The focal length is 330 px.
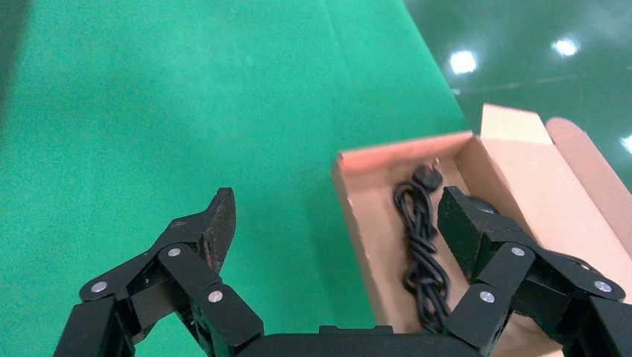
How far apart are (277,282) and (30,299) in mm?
224

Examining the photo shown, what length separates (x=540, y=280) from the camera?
0.315 feet

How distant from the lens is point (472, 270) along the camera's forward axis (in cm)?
12.0

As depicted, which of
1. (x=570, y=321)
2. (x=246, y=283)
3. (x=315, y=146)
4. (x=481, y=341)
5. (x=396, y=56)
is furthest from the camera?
(x=396, y=56)

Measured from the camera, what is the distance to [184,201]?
0.356 meters

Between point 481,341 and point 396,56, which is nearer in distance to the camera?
point 481,341

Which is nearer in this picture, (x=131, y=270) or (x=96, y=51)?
(x=131, y=270)

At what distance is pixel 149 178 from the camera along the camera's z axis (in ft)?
1.192

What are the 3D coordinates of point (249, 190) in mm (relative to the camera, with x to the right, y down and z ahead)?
(-79, 9, 373)

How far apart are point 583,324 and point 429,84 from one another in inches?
18.28

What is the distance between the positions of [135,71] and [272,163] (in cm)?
23.4

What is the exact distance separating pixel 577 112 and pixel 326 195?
0.441 metres

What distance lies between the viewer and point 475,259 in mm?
117

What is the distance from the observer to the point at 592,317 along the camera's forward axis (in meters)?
0.080

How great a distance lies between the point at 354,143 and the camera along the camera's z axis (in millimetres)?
425

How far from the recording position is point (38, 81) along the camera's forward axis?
0.408 m

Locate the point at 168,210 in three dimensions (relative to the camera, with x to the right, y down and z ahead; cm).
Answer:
(-16.2, 3.1, 34.9)

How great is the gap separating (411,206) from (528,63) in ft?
1.289

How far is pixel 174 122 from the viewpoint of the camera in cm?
40.4

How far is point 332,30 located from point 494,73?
278 millimetres

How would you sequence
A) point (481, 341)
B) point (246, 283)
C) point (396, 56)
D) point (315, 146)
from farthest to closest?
1. point (396, 56)
2. point (315, 146)
3. point (246, 283)
4. point (481, 341)

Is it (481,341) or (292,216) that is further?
(292,216)

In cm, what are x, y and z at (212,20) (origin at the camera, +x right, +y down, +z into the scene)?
(-16.4, -25.3, 50.3)
